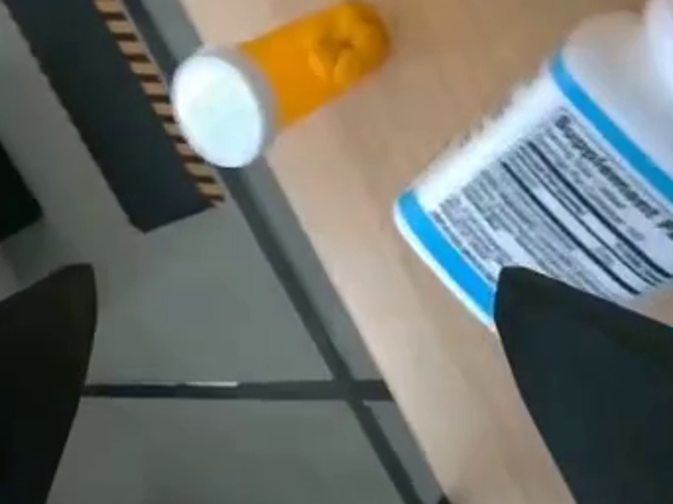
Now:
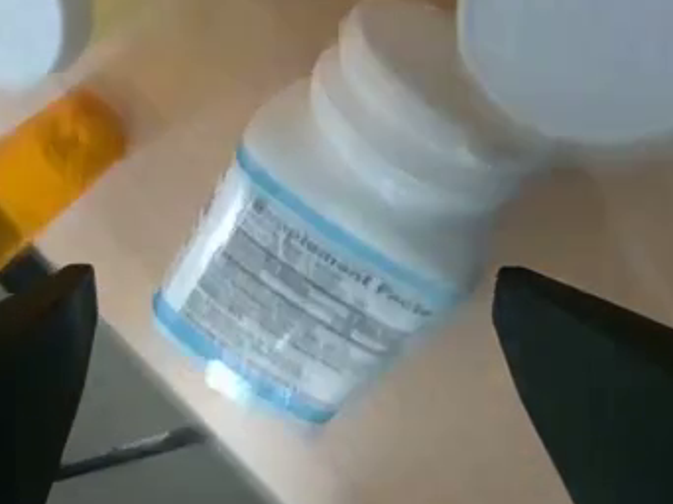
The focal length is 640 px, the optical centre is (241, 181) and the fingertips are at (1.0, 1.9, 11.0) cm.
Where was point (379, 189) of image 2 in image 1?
out of view
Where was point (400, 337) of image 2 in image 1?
[663, 277]
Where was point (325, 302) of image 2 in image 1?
[596, 227]
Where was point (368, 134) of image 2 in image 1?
out of view
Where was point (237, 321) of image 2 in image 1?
[490, 232]
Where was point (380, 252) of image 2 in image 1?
out of view
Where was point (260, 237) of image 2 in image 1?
[550, 152]
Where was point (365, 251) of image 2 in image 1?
[664, 183]
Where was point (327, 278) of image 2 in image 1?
[609, 204]
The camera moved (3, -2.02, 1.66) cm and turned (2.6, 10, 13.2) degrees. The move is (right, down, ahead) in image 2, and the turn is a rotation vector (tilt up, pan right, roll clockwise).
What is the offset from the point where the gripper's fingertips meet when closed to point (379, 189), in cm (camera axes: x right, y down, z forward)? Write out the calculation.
Same point in image 1: out of view, so can't triangulate
Depth by eye ≈ 9.5 cm
Right of the camera = (x - centre x) · depth / focal length = (379 - 241) · 9.5 / 640 = 2.0 cm
Down from the camera = (y - centre y) · depth / focal length = (189 - 181) · 9.5 / 640 = 0.1 cm
Offset = (right, down, depth) - fingertips = (2.0, 0.1, 9.5) - (1.0, 1.9, 11.0) = (1.0, -1.8, -1.5) cm
Would the fingertips close on that exact spot? no
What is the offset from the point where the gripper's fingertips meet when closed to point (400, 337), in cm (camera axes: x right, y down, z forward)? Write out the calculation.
Same point in image 1: (663, 277)
Lens distortion: small
Corrected for the turn = (663, 277) rotated by (-2.6, -10, -13.2) degrees = (533, 218)
Parallax in x = 533 - 400 = 133 px
Pixels from centre = 533 - 241 = 292 px
Depth = (focal length · move right - pixels from centre · move ahead) / parallax = (640 · 3 - 292 · 1.66) / 133 = (1920 - 484.72) / 133 = 1435.28 / 133 = 10.8 cm
Right of the camera = (x - centre x) · depth / focal length = (400 - 241) · 10.8 / 640 = 2.7 cm
Down from the camera = (y - centre y) · depth / focal length = (337 - 181) · 10.8 / 640 = 2.6 cm
Offset = (right, down, depth) - fingertips = (2.7, 2.6, 10.8) - (1.0, 1.9, 11.0) = (1.7, 0.7, -0.2) cm
Would the fingertips close on that exact spot? yes
